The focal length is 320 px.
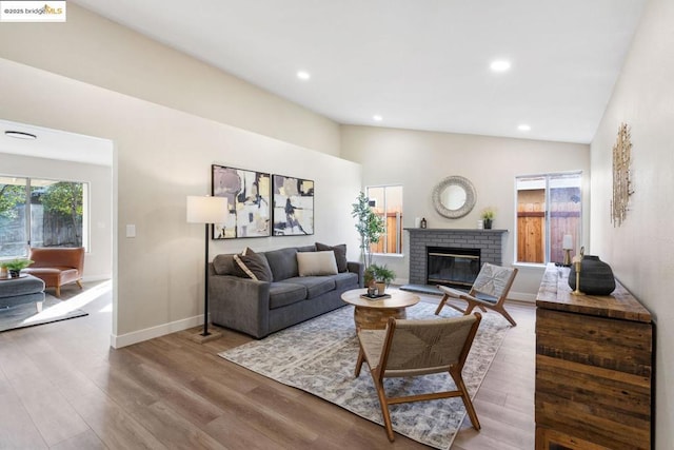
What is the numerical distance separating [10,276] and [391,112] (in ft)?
20.2

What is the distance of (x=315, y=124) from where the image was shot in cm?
654

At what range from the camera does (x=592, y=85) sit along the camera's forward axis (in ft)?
9.59

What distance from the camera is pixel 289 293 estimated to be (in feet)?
12.4

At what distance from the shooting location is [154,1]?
3.19m

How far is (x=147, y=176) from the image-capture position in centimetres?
351

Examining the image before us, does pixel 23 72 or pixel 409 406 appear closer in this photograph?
pixel 409 406

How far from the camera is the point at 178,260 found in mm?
3805

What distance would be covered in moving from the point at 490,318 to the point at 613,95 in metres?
2.85

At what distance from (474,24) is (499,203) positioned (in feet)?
12.4

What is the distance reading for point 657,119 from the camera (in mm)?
1527

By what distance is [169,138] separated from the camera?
370 centimetres

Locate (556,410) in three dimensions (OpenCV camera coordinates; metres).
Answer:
(1.15, 0.97, 1.67)

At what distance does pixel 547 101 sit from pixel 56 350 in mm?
5724

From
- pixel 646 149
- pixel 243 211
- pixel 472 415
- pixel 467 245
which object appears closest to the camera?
pixel 646 149

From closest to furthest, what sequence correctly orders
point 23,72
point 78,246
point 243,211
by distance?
point 23,72 → point 243,211 → point 78,246

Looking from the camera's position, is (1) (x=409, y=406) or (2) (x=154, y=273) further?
(2) (x=154, y=273)

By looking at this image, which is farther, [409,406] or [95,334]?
[95,334]

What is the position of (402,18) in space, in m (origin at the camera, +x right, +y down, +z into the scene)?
(0.53, -1.67, 2.58)

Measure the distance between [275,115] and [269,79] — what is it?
2.74ft

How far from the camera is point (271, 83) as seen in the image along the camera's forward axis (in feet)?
16.6

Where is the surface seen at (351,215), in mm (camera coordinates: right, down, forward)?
(303, -202, 6793)

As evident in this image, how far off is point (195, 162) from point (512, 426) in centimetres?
403
